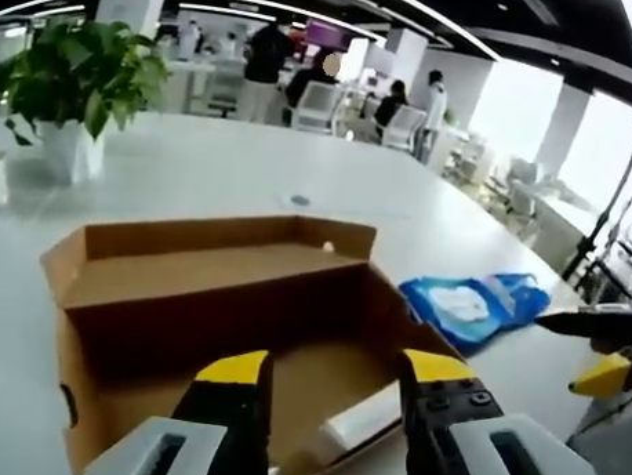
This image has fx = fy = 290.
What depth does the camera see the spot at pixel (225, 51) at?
Approximately 471.0 cm.
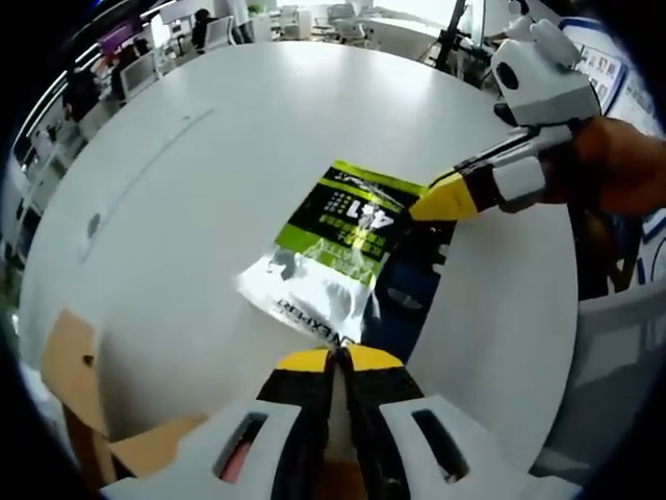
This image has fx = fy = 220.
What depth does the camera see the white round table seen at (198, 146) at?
Approximately 19.8 cm.
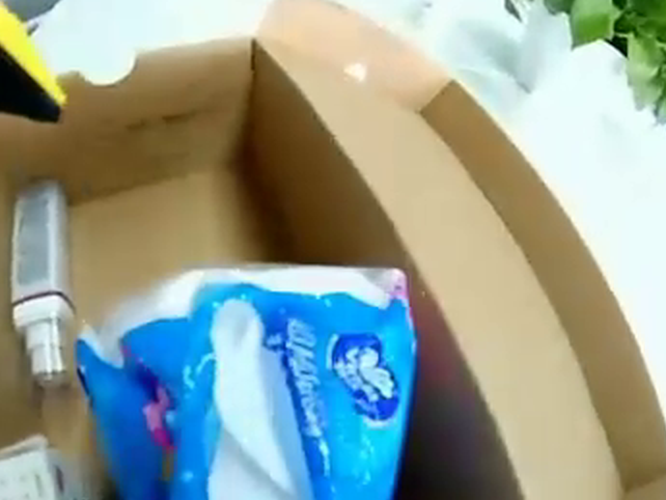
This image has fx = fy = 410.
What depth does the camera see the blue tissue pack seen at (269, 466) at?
Approximately 6.2 cm.
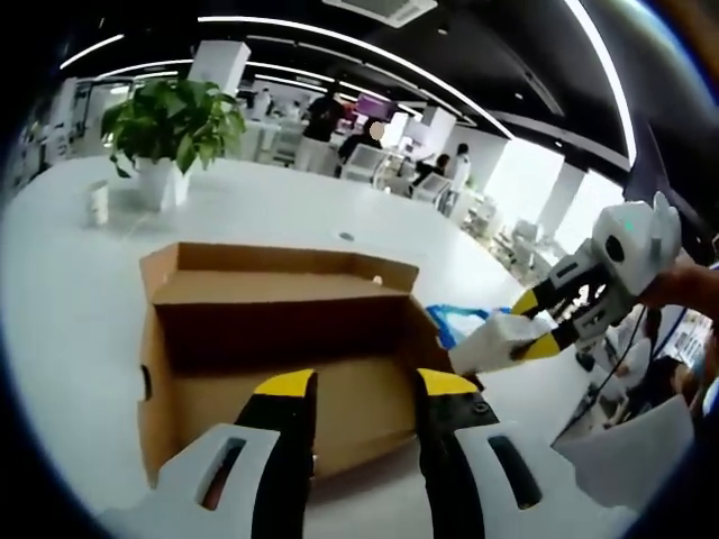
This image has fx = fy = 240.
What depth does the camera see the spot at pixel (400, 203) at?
Approximately 104.6 cm.
